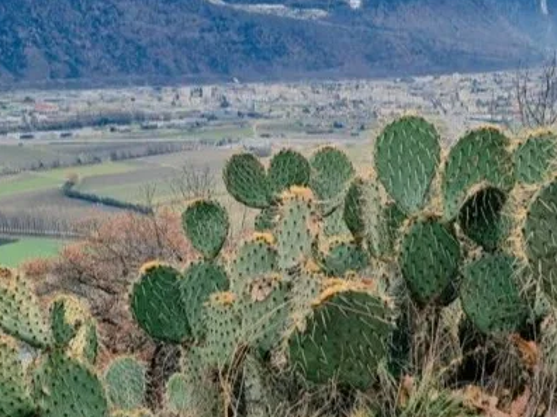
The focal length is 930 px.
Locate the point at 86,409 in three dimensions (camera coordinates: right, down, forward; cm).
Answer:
(-79, 82, 394)

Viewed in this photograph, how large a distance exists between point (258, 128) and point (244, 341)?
2096 inches

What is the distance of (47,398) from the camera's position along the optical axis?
3.91 m

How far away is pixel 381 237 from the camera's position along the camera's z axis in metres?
4.70

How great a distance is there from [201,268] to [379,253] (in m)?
0.90

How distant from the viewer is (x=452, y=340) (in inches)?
171

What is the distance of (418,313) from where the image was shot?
4336mm

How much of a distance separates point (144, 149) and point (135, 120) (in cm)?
2244

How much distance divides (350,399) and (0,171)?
49243mm

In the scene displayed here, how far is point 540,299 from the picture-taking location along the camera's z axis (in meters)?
4.15

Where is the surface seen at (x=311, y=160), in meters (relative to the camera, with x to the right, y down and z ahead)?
(0.22, -0.31, 6.06)

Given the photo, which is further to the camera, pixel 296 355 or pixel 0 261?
pixel 0 261

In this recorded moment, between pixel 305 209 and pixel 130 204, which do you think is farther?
pixel 130 204

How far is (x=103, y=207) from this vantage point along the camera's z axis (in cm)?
3520

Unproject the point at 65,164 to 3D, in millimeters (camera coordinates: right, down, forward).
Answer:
(-11796, -2452, 52307)

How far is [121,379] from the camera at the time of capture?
16.2 feet

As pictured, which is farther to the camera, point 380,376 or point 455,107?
point 455,107

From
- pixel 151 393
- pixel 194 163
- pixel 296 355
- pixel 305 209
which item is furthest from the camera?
pixel 194 163

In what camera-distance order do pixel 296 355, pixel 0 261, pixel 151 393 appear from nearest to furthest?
pixel 296 355 < pixel 151 393 < pixel 0 261

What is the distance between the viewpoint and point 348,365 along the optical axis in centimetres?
378

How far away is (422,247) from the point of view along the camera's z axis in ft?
13.6

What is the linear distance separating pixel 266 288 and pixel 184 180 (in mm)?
18721

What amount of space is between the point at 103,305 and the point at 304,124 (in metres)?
41.7
